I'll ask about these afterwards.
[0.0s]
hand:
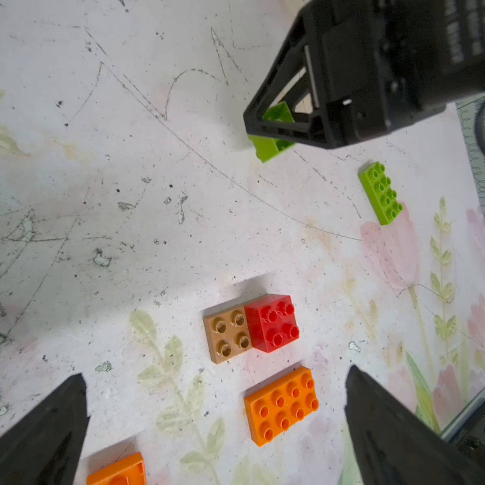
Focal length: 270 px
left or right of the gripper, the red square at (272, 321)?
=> right
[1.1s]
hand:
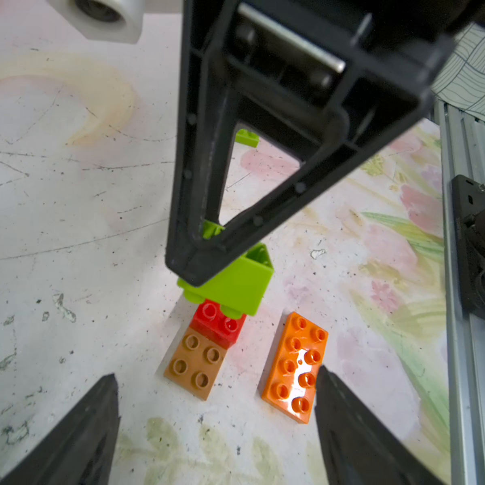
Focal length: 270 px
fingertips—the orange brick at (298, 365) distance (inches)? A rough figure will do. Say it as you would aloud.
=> five inches
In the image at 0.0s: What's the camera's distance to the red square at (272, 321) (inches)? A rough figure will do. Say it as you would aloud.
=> eight inches
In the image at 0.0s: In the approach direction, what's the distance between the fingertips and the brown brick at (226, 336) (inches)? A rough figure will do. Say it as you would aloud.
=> three inches
